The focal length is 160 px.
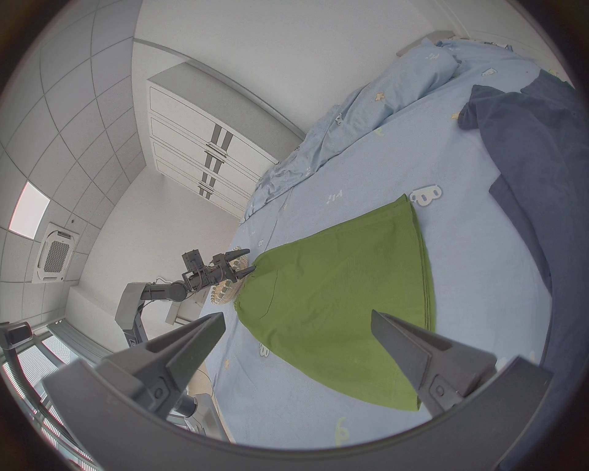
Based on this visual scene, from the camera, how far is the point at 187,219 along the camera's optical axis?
313.5 cm

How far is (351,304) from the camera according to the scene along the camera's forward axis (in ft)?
0.69

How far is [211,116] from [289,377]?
1.61 meters

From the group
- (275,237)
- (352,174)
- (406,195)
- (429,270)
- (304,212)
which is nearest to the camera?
(429,270)

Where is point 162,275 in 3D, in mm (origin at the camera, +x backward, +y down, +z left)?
(-2719, 841, 2779)

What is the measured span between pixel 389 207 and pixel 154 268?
3994 millimetres

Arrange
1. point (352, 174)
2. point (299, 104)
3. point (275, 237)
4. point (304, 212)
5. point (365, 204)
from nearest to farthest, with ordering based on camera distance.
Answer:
point (365, 204), point (352, 174), point (304, 212), point (275, 237), point (299, 104)

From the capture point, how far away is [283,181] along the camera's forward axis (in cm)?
78.6

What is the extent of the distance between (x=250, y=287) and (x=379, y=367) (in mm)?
360

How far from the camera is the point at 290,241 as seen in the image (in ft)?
1.55

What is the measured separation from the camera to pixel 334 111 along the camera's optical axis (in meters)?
0.60

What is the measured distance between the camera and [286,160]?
1.00m

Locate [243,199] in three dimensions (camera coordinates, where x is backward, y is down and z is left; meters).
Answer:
(-2.074, -0.493, 0.681)

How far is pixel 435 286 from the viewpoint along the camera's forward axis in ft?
0.45

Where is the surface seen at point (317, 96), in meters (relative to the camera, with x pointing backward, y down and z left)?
(-1.118, -1.235, -0.215)

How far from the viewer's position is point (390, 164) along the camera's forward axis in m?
0.28

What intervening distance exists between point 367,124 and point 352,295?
1.569 ft

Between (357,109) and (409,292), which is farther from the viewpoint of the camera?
(357,109)

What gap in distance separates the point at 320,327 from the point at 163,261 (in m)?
3.82

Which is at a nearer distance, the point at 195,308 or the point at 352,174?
the point at 352,174

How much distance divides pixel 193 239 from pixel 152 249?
3.057 ft

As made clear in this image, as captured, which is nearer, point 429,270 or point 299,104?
point 429,270

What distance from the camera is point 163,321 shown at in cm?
246.5
